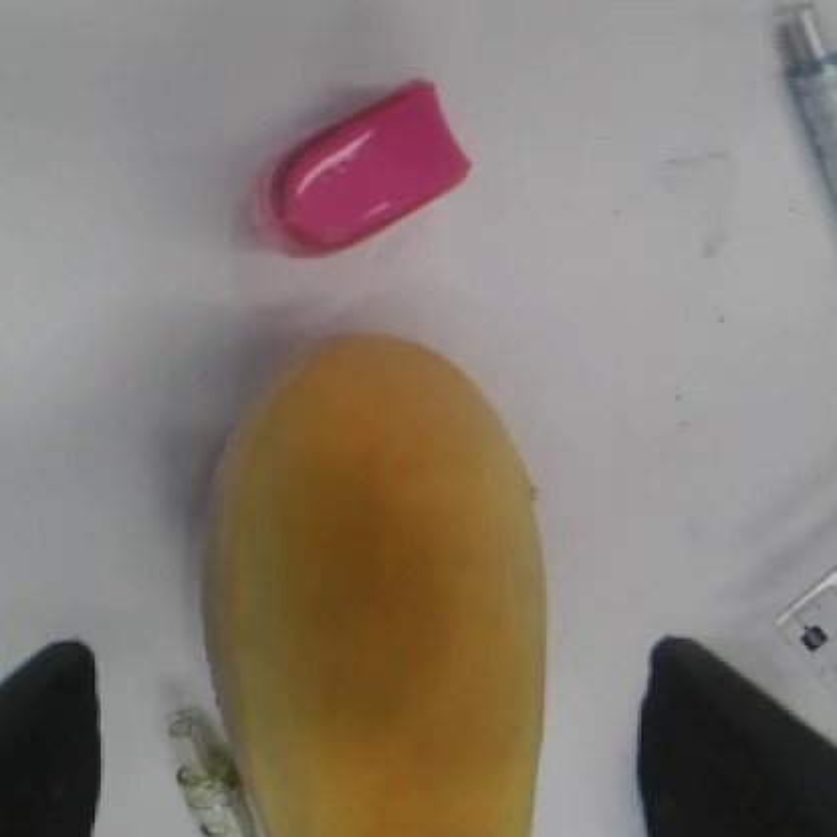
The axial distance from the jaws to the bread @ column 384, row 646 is 0.031 meters.
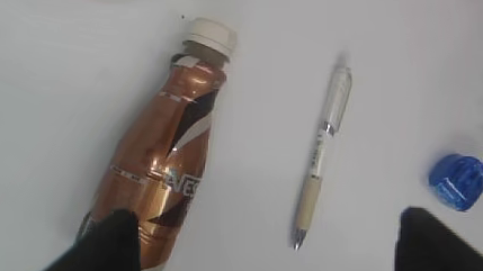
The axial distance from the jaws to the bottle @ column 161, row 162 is 0.191 meters.
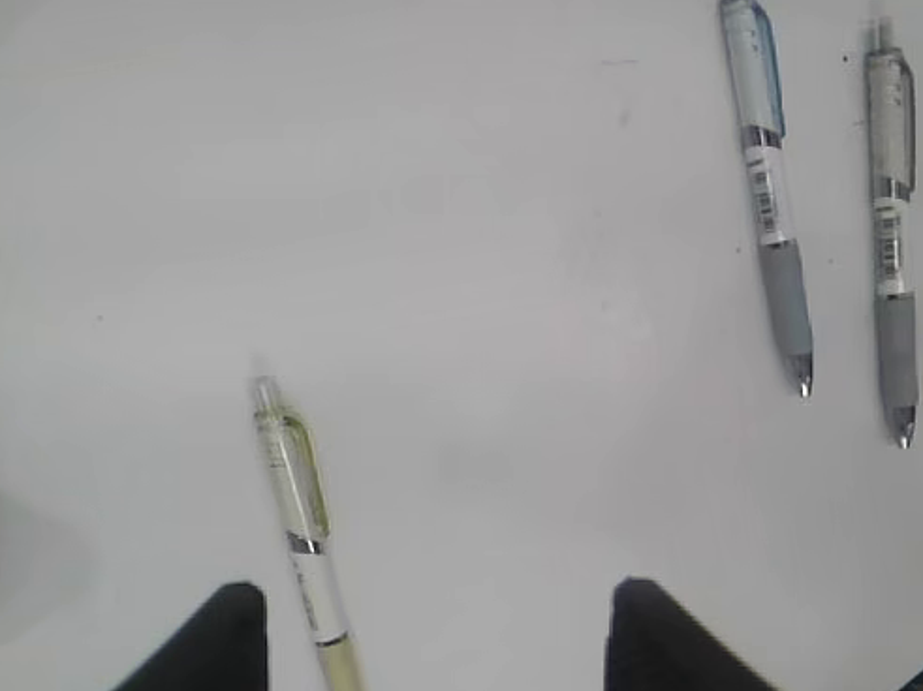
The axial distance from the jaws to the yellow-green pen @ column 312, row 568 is 0.177 meters.
